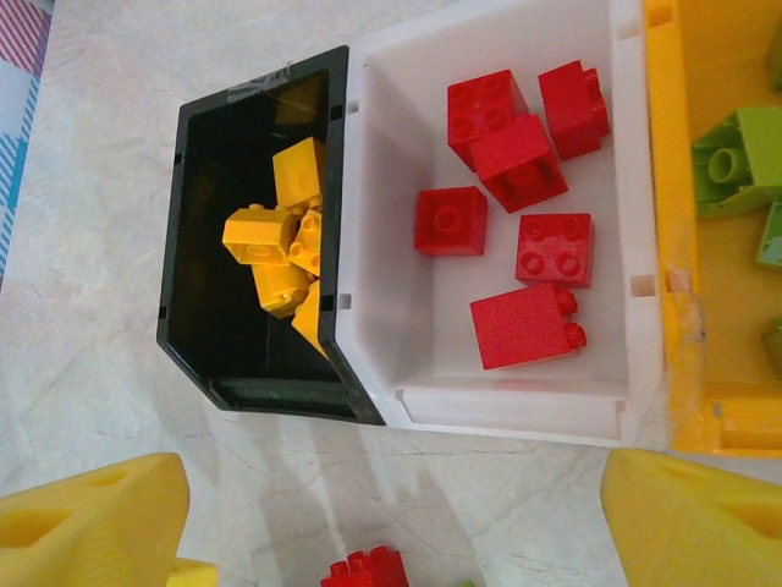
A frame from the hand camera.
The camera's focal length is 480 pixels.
### The yellow lego seen at (x=259, y=232) is on the left or the right of the end effector?
left

### Checking alignment with the yellow brick seen at (x=306, y=247): does the arm go left or right?
left

### how far is the yellow lego seen at (x=259, y=232) in front of gripper along the direction its pointing
Round it. Write numbers in words.
seven inches

### please estimate depth for the white bin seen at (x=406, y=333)
Round it. Write numbers in words.
nine inches

